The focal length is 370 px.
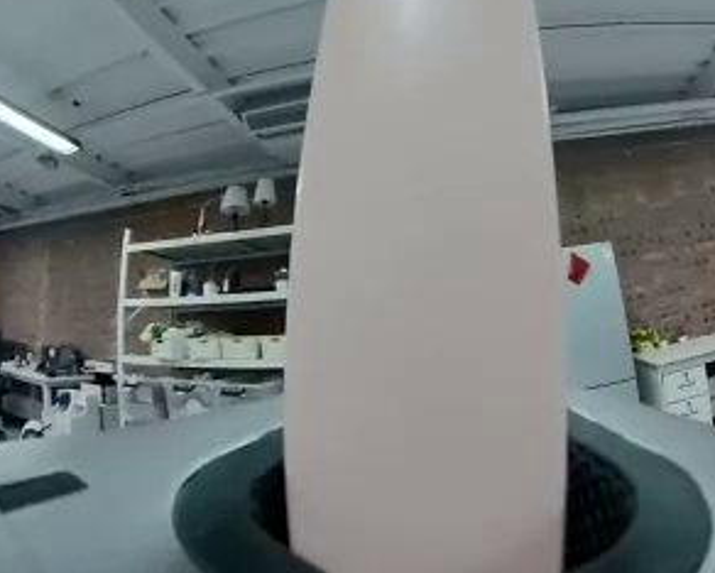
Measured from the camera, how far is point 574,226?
260.8 centimetres

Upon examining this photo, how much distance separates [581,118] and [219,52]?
270.0 centimetres

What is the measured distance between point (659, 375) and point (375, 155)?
8.729ft

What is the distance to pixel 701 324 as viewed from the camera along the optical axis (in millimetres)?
2245

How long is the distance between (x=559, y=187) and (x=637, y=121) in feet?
2.999

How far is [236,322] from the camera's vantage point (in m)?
3.220

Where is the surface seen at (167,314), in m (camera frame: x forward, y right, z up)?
(3.435, -1.745, -0.302)

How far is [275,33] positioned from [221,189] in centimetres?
190.4

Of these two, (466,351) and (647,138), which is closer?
(466,351)

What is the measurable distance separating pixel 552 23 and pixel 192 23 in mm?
2353

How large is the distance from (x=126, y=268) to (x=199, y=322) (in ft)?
2.494

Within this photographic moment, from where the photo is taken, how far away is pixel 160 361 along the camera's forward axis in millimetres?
2728

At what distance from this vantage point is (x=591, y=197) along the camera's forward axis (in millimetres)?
2578

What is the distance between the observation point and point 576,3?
1.576m

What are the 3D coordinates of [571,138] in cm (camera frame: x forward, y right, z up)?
(253.8, 175.8, 118.7)

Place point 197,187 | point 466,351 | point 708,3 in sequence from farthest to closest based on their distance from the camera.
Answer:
point 197,187
point 708,3
point 466,351

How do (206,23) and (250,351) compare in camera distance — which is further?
(250,351)

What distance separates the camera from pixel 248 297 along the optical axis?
2.622 meters

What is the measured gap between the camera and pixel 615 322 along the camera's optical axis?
1922 mm

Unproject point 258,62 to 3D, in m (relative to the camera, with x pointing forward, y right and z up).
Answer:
(2.321, -0.767, 1.522)

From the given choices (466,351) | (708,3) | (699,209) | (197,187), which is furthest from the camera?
(197,187)

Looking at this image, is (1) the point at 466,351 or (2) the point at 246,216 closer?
(1) the point at 466,351

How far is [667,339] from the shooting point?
2.334m
